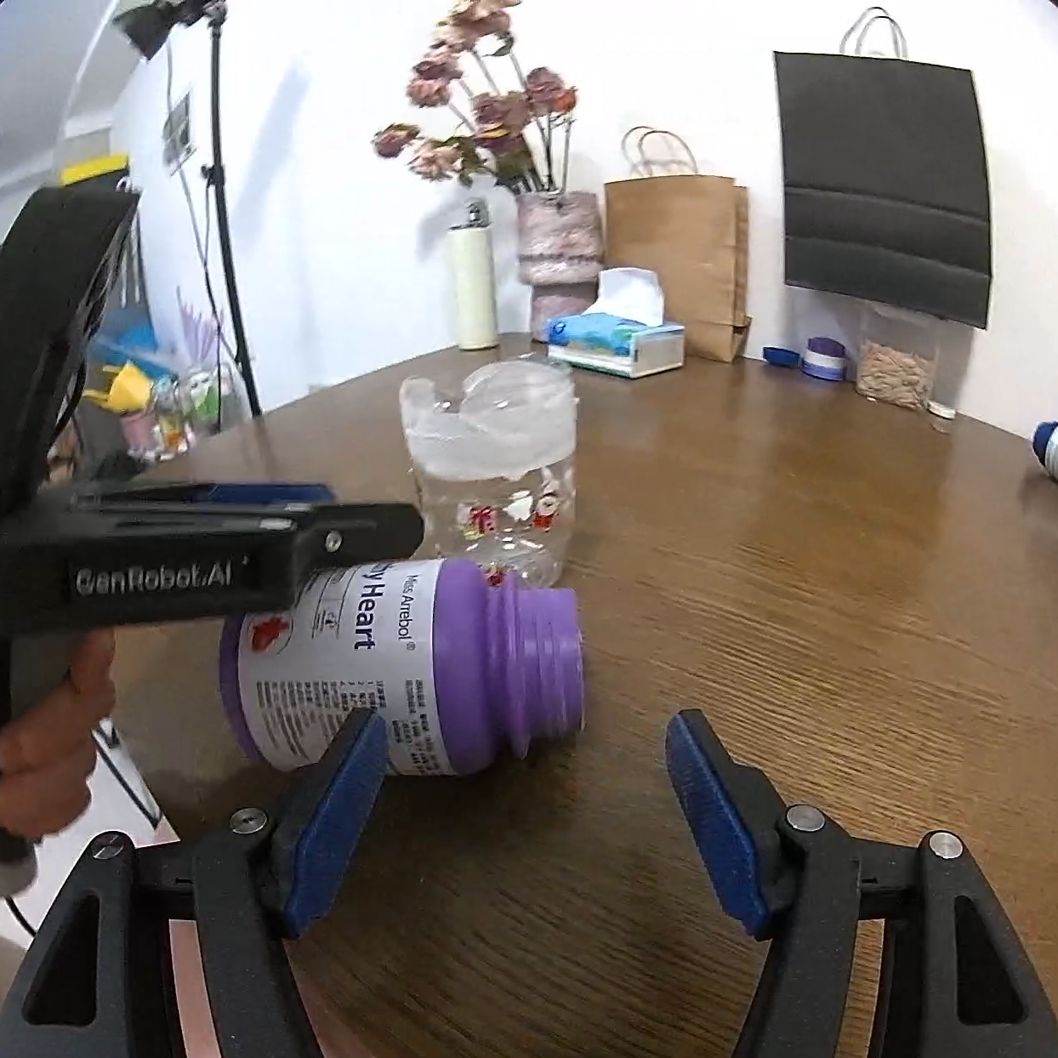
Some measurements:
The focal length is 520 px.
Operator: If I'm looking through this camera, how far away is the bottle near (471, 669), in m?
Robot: 0.121 m
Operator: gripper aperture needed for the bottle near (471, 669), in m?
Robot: 0.056 m
